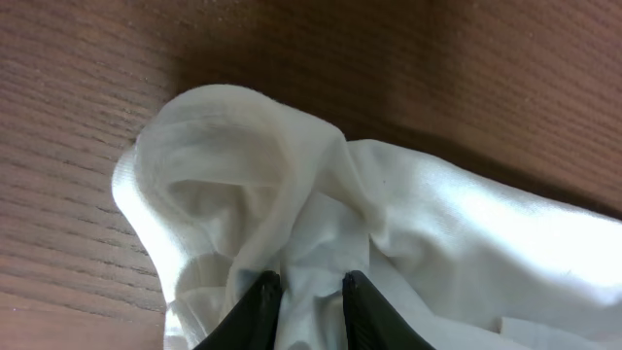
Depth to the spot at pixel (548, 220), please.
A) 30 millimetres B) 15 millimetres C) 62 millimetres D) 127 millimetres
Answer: D
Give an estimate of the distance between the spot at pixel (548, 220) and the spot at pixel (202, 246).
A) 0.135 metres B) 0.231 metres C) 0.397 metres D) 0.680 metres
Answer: A
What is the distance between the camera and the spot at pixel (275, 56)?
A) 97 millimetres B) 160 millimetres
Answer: A
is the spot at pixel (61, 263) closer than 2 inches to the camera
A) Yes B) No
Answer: B
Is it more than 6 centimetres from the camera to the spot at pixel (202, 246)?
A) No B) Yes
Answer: B
